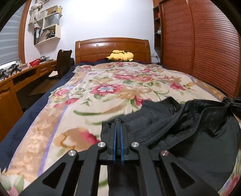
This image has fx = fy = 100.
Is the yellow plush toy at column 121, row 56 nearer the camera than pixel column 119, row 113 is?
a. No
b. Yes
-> a
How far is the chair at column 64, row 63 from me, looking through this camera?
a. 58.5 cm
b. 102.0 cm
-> b
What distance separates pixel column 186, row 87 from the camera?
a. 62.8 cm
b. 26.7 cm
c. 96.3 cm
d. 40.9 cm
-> a
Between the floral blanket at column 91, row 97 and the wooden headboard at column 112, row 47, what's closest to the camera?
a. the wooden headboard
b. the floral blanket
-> b
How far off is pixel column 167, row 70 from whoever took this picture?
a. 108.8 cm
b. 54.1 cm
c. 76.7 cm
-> a
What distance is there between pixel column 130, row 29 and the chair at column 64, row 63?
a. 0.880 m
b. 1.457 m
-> b
